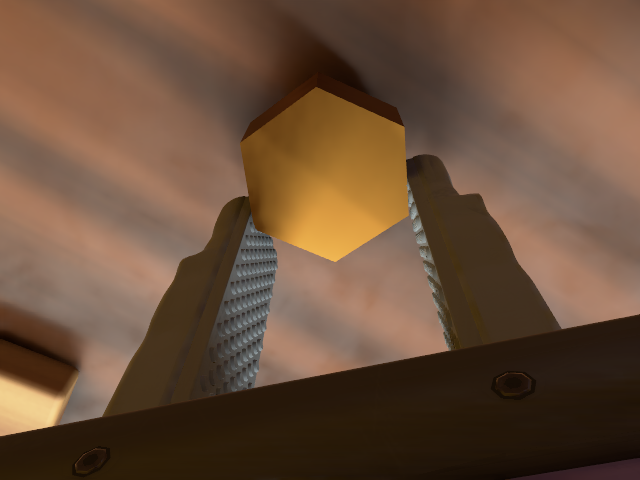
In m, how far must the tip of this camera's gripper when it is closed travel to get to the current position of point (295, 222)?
0.021

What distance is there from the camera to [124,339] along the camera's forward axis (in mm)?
227

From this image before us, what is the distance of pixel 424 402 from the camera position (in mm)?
68

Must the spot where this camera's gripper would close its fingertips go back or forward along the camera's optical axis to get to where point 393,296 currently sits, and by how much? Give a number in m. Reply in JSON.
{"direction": "forward", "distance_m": 0.031}

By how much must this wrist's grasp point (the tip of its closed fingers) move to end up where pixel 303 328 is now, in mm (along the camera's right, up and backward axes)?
(-11, -41, -37)

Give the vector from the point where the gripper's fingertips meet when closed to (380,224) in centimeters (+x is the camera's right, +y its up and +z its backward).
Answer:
(1.2, -0.4, 1.7)

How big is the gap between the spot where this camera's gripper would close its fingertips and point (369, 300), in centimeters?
4.5

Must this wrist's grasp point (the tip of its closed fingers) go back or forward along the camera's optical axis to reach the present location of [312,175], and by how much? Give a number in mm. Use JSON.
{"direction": "back", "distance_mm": 22}

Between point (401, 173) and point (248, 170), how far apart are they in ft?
0.135

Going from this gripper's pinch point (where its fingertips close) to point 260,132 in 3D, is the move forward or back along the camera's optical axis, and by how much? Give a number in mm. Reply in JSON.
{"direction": "back", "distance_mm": 27}

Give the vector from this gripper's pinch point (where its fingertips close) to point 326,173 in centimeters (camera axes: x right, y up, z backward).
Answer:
(-0.4, 1.0, 2.3)

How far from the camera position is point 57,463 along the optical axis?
7.4cm

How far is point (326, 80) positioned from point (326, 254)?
0.049m

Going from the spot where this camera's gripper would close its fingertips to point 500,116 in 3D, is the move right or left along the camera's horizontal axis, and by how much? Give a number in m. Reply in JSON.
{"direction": "right", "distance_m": 0.051}

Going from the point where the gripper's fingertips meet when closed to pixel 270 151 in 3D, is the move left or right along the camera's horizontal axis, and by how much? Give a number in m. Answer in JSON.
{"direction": "left", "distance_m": 0.018}

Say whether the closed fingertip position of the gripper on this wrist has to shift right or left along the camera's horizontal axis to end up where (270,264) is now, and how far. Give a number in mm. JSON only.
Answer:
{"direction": "left", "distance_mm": 20}

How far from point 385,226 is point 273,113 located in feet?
0.143

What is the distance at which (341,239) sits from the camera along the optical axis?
0.561ft

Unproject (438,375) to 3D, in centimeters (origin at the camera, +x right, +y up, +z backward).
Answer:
(1.4, -1.6, -7.1)

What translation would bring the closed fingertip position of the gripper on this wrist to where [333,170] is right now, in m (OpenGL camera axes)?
(-0.002, 0.010, 0.023)
